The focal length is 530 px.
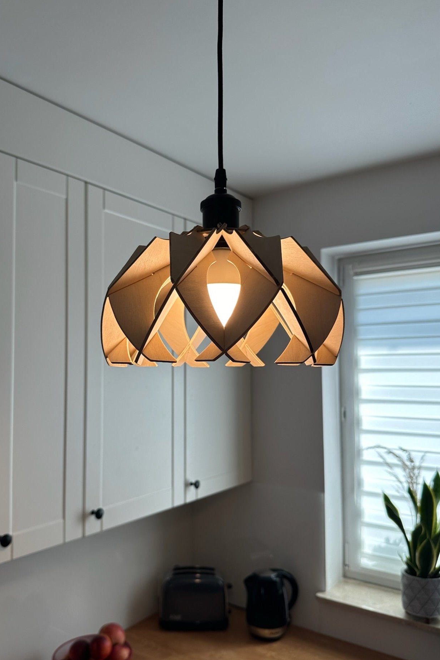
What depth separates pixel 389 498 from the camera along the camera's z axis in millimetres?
2026

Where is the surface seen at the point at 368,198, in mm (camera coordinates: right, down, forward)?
(570, -504, 2045)

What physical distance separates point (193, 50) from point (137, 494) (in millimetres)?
1306

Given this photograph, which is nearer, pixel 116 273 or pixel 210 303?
pixel 210 303

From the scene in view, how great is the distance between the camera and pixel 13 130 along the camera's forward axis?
4.66 ft

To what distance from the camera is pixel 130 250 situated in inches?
68.6

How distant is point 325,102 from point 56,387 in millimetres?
1124

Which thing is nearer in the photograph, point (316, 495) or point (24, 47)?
point (24, 47)

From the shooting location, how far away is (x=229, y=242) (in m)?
0.73

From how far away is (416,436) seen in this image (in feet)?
6.73

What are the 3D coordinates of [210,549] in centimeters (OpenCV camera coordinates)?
(-4, 99, 236)

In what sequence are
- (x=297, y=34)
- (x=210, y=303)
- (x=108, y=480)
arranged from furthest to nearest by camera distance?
(x=108, y=480) > (x=297, y=34) > (x=210, y=303)

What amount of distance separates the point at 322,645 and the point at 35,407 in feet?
4.50

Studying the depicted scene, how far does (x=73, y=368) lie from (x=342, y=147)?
1.17m

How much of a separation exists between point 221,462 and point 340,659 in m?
0.79

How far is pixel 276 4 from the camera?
113 centimetres

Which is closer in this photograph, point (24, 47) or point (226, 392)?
point (24, 47)

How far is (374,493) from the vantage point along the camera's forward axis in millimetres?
2131

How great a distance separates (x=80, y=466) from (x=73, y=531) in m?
0.19

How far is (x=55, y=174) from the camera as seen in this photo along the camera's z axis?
1.53 metres

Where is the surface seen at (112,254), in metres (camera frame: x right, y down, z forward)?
(-0.34, -0.24, 1.68)

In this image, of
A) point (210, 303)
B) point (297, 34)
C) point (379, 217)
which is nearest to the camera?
point (210, 303)

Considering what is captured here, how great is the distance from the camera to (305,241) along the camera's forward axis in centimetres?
220
